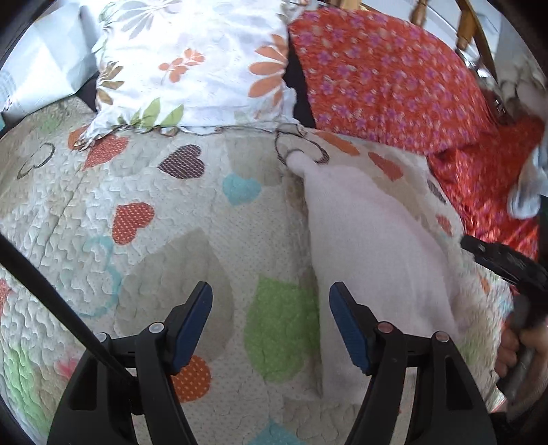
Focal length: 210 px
Is distance camera to the orange pillow near (x=384, y=75) smaller than 20 centimetres? (Y/N)

N

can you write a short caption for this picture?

black gripper fingers reach toward a crumpled greyish cloth on a bed with patterned pillows.

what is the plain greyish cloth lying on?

it's lying on a bedspread patterned with hearts and dots.

What's the camera's distance to the white floral pillow near (x=191, y=61)? Use a full sentence.

From where the picture was taken, the white floral pillow near (x=191, y=61) is about 25.2 centimetres away.

Need depth of the quilted bedspread near (x=143, y=240) from the camera. Use a full sentence.

The camera depth at the quilted bedspread near (x=143, y=240) is 19.6 centimetres.

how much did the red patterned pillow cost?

i can't tell what the pillow cost from a photo.

